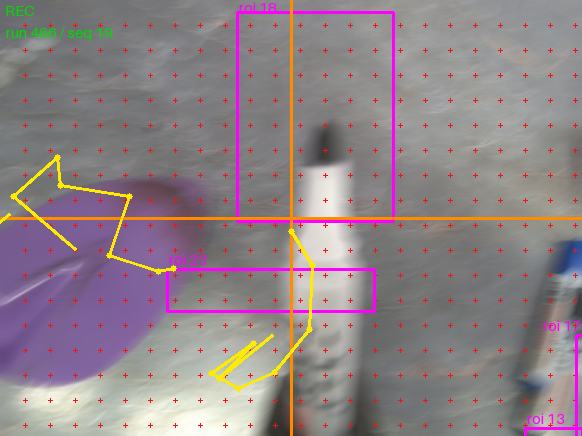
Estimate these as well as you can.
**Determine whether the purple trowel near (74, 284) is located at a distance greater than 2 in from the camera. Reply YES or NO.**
YES.

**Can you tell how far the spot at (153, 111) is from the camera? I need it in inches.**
Approx. 6.4 in.

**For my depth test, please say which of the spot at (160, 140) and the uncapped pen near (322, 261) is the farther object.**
The spot at (160, 140).

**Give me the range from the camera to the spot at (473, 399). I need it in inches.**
Approx. 9.0 in.

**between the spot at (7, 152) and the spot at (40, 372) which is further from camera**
The spot at (7, 152).

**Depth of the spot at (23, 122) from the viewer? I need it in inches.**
Approx. 5.7 in.

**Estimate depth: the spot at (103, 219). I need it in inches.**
Approx. 5.7 in.

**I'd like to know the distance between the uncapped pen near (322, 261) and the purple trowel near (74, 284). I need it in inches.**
Approx. 4.8 in.

